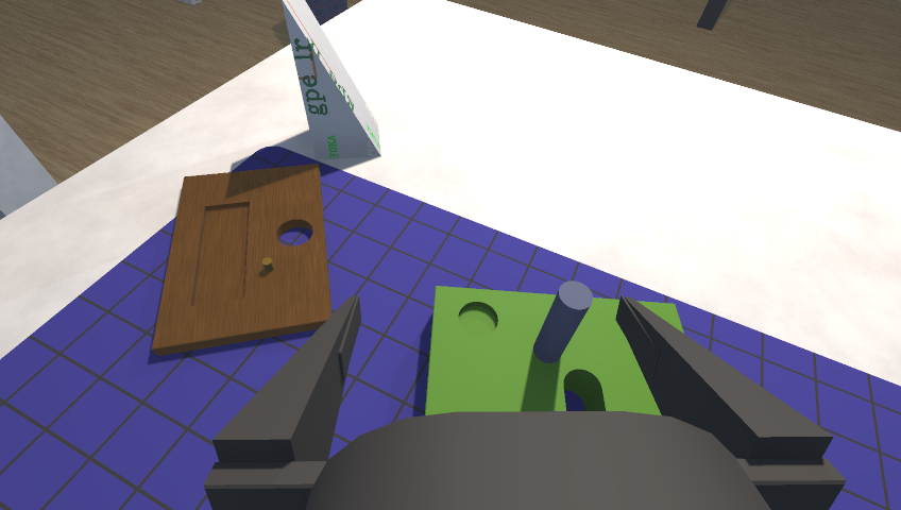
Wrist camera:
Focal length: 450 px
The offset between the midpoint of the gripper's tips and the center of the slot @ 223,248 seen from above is 20.4 centimeters.
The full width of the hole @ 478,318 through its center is 2.4 centimeters.
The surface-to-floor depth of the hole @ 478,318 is 0.5 centimeters.
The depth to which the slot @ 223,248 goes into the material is 0.4 centimeters.
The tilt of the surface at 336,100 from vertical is 0 deg.
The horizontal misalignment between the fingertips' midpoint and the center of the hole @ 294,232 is 18.1 centimeters.
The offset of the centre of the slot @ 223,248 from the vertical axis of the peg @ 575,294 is 23.1 centimeters.
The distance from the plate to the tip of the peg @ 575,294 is 5.8 centimeters.
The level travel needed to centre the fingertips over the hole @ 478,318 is 5.4 centimeters.
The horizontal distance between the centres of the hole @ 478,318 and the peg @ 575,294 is 4.4 centimeters.
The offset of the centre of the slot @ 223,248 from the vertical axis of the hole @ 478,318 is 18.8 centimeters.
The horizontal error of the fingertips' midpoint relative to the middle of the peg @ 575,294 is 5.9 centimeters.
